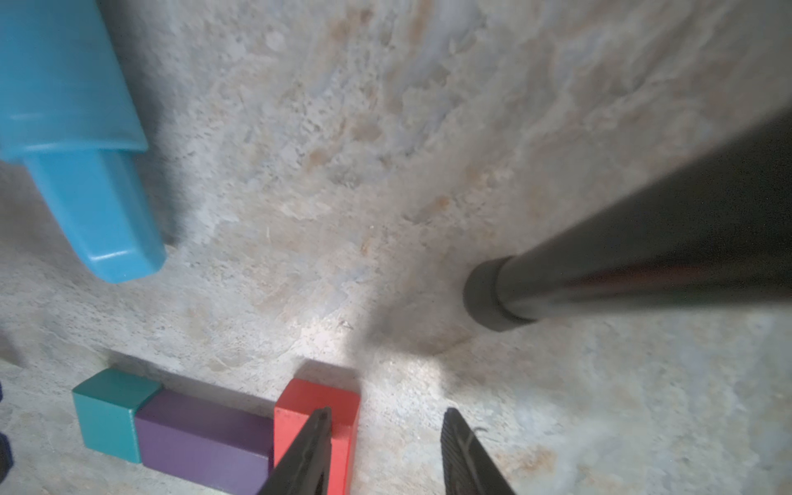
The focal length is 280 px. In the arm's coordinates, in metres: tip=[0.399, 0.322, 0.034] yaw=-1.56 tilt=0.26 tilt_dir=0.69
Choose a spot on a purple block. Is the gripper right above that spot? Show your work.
Purple block: at (204, 442)
Spot straight below the gripper: (393, 384)
Offset right in the picture ≈ -0.075 m
Offset up in the picture ≈ -0.023 m
Picture right, in the arm's axes = (cos(yaw), sin(yaw)) = (cos(-1.56), sin(-1.56)) = (0.011, -1.000)
Picture up, in the arm's axes = (-sin(yaw), cos(yaw)) = (1.000, 0.011)
Move = offset right · picture right + offset up · picture up = -0.075 · (0.011, -1.000) + (-0.023) · (1.000, 0.011) = (-0.024, 0.075) m
New position = tip + move = (0.399, 0.322) + (-0.024, 0.075) = (0.375, 0.397) m
Length of the move = √((-0.024)² + 0.075²) = 0.079 m
Lined up (within 0.02 m)? 0.079 ≥ 0.02, so no
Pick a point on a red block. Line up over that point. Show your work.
Red block: at (303, 396)
Spot straight below the gripper: (393, 384)
Offset right in the picture ≈ -0.034 m
Offset up in the picture ≈ -0.003 m
Picture right, in the arm's axes = (cos(yaw), sin(yaw)) = (cos(-1.56), sin(-1.56)) = (0.011, -1.000)
Picture up, in the arm's axes = (-sin(yaw), cos(yaw)) = (1.000, 0.011)
Move = offset right · picture right + offset up · picture up = -0.034 · (0.011, -1.000) + (-0.003) · (1.000, 0.011) = (-0.003, 0.034) m
New position = tip + move = (0.399, 0.322) + (-0.003, 0.034) = (0.396, 0.356) m
Length of the move = √((-0.003)² + 0.034²) = 0.034 m
Lined up before the move (within 0.02 m)? 0.034 ≥ 0.02, so no
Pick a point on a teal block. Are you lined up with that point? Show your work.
Teal block: at (111, 396)
Spot straight below the gripper: (393, 384)
Offset right in the picture ≈ -0.120 m
Offset up in the picture ≈ -0.011 m
Picture right, in the arm's axes = (cos(yaw), sin(yaw)) = (cos(-1.56), sin(-1.56)) = (0.011, -1.000)
Picture up, in the arm's axes = (-sin(yaw), cos(yaw)) = (1.000, 0.011)
Move = offset right · picture right + offset up · picture up = -0.120 · (0.011, -1.000) + (-0.011) · (1.000, 0.011) = (-0.012, 0.120) m
New position = tip + move = (0.399, 0.322) + (-0.012, 0.120) = (0.387, 0.442) m
Length of the move = √((-0.012)² + 0.120²) = 0.121 m
Lined up (within 0.02 m)? 0.121 ≥ 0.02, so no
